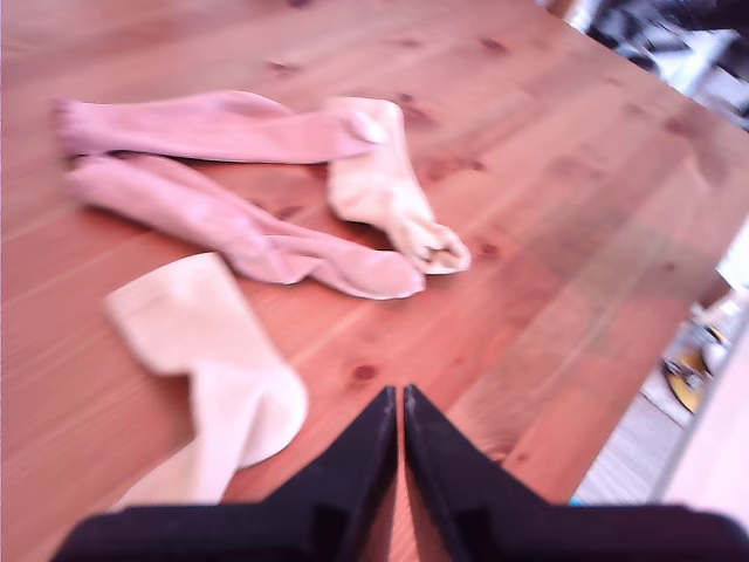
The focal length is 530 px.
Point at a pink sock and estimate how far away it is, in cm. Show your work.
Location: (157, 192)
Edges: (78, 164), (400, 297)
Size in pixels = √((400 − 78)² + (297 − 164)²) = 348 px
Physical size ≈ 23.6 cm
Depth = focal length × physical size / size in pixels = 530 × 23.6 / 348 = 35.9 cm
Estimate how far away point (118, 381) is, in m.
0.30
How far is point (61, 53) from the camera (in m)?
0.47
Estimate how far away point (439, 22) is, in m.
0.64
